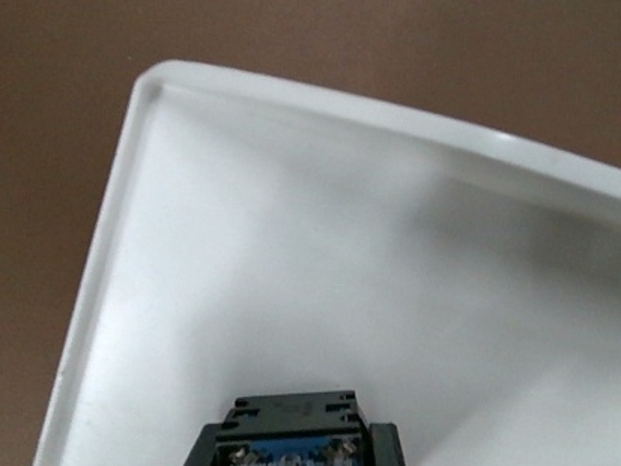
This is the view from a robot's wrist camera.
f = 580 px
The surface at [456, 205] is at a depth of 14.7 centimeters.
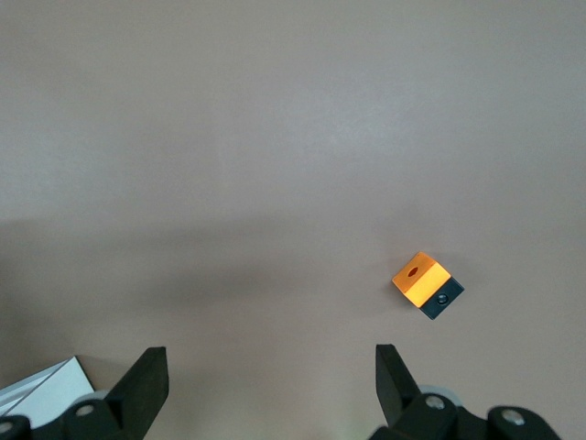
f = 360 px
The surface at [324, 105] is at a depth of 57.1 centimeters.
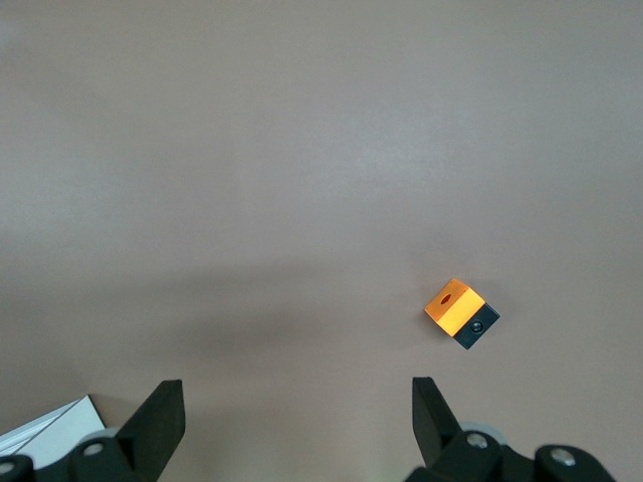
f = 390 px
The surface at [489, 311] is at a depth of 56.7 centimeters.
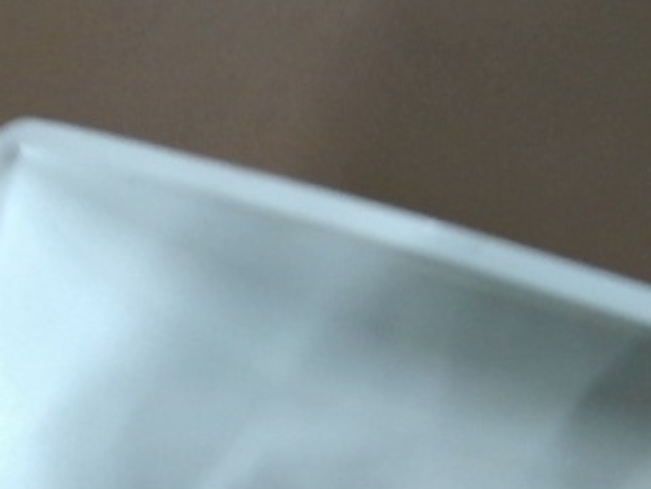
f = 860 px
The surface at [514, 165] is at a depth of 39.9 centimeters.
